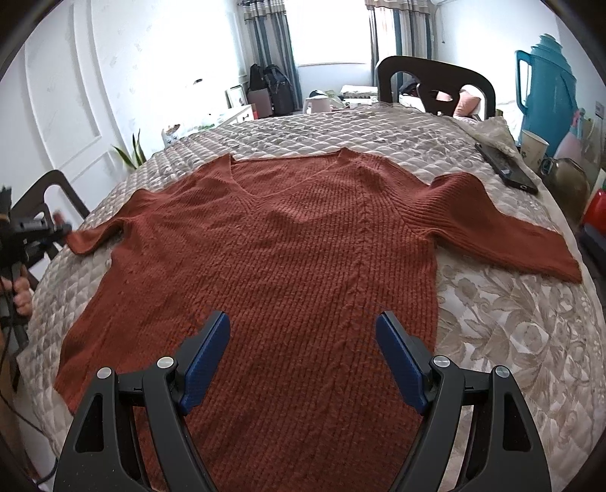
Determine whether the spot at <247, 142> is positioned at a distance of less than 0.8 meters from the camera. Yes.
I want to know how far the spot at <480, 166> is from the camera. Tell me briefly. The spot at <480, 166> is at a depth of 0.273 meters.
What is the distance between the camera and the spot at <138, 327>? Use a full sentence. Relative to the camera, the spot at <138, 327> sits at a depth of 0.150 meters.
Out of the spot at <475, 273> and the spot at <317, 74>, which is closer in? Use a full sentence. Measured from the camera, the closer of the spot at <475, 273> and the spot at <317, 74> is the spot at <475, 273>.
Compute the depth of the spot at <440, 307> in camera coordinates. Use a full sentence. The spot at <440, 307> appears at a camera distance of 0.140 meters.
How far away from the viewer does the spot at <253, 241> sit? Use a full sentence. In camera coordinates, the spot at <253, 241> has a depth of 0.200 meters.
